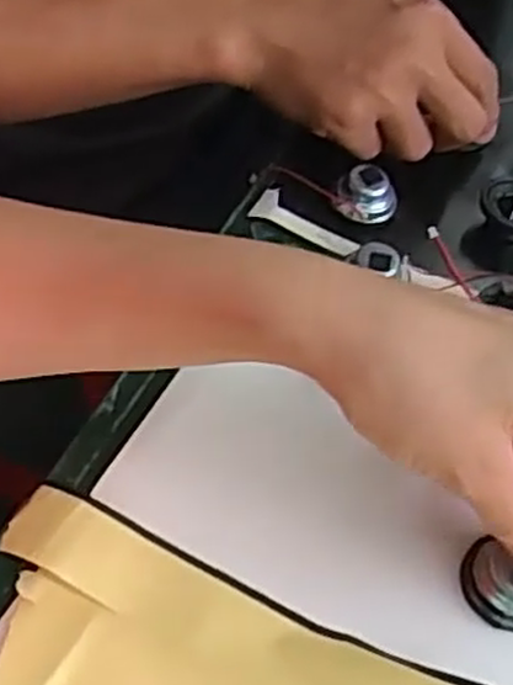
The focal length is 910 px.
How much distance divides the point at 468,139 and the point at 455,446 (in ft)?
0.74

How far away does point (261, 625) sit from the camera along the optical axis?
13.30 inches

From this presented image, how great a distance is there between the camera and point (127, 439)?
1.252 ft

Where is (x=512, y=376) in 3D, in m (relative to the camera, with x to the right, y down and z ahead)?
(0.083, 0.011, 0.295)

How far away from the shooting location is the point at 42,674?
0.32 meters

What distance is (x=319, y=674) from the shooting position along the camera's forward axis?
12.97 inches

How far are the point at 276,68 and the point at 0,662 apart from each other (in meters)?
0.29

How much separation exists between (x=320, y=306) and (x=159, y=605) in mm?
132

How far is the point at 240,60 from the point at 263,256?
0.18 m

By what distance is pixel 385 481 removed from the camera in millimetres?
380

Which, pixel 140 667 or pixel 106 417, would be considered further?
pixel 106 417

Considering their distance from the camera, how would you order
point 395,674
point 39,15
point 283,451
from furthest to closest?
point 39,15
point 283,451
point 395,674

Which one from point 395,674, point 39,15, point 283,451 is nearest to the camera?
point 395,674

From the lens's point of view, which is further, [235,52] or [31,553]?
[235,52]

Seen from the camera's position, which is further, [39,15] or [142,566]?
[39,15]

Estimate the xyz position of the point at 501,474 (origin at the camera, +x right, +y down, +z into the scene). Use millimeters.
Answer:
(80, 43, 301)

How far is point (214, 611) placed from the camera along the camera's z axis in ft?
1.11

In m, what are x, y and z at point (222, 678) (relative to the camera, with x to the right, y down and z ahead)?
(-0.012, 0.117, 0.324)

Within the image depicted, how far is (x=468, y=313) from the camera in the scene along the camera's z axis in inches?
11.65

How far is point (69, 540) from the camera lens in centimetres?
34.8

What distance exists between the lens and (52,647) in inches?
12.78

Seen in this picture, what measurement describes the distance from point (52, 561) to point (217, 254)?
0.13 metres

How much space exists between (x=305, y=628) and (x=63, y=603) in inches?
3.51
